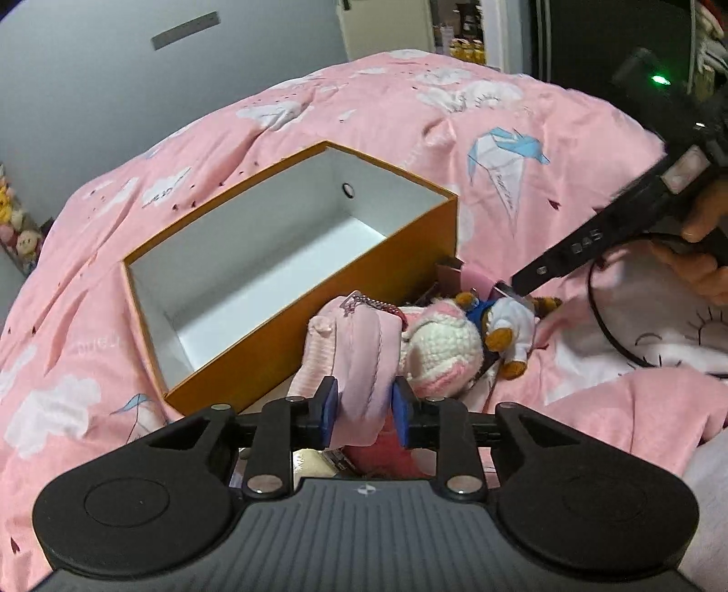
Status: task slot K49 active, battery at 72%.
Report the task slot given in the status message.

K49

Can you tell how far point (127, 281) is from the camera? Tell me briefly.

Point (127, 281) sits 29 centimetres from the camera.

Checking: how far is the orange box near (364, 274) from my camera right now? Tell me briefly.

The z-distance from the camera to the orange box near (364, 274) is 27 centimetres.

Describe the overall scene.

A black gripper reaches toward a pile of plush toys and a soft pink item beside an open box with a white interior. They lie on bedding patterned with clouds, and a hand on the right holds another black device with a green light.

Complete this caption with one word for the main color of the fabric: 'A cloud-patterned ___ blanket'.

pink

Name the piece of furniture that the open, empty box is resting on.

a bed

